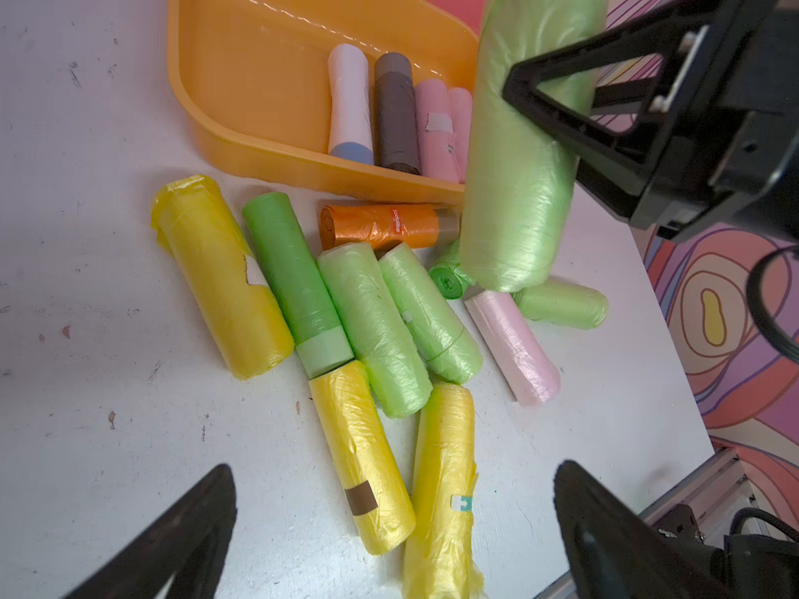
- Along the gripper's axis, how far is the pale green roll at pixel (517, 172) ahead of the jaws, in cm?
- It's 11.4 centimeters.
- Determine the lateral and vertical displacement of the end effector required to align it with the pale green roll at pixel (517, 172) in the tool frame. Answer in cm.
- The gripper should go 6.3 centimeters to the right and 6.3 centimeters up.
